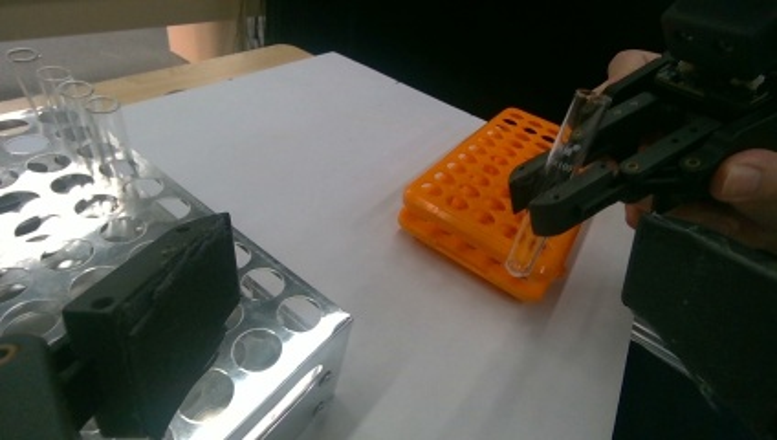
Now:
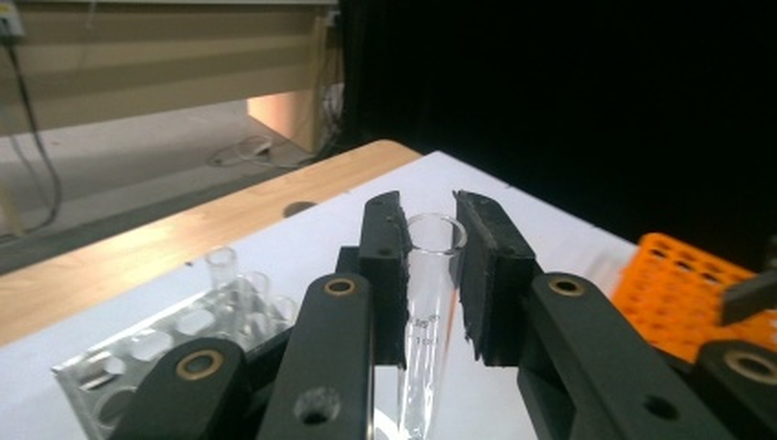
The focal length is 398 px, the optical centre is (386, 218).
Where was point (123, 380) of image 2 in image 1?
out of view
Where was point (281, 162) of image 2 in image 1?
hidden
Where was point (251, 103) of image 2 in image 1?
[172, 38]
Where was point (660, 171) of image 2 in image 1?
[560, 90]
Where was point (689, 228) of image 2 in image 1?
hidden
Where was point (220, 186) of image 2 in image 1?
hidden
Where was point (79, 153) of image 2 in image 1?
out of view
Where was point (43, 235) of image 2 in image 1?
out of view
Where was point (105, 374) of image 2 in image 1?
out of view
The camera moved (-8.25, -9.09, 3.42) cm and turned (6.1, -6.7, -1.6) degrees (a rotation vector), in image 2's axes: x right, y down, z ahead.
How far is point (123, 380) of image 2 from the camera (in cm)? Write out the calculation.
In image 1: out of view, so can't triangulate
Depth ≈ 18.8 cm
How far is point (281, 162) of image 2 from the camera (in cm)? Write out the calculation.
In image 1: hidden, so can't triangulate
Depth ≈ 187.0 cm
